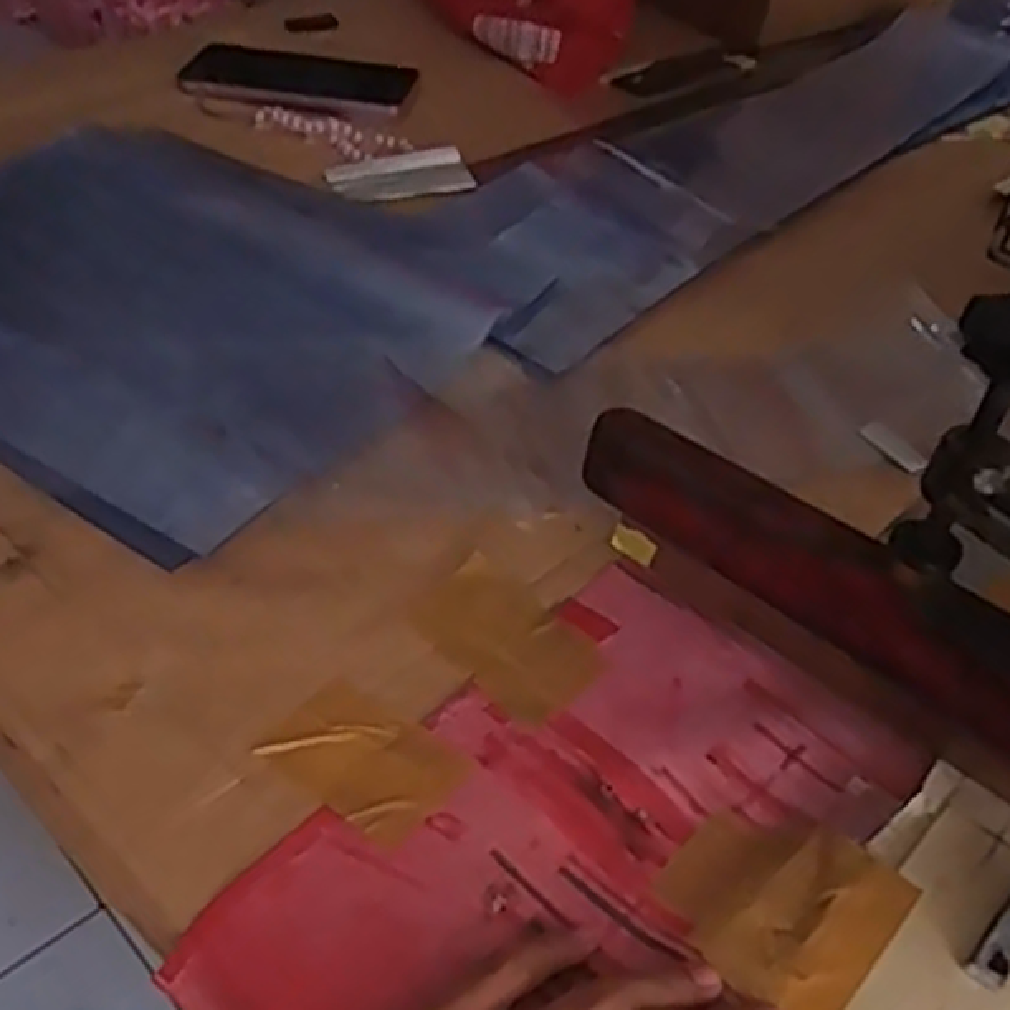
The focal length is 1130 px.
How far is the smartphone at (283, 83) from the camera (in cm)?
81.1
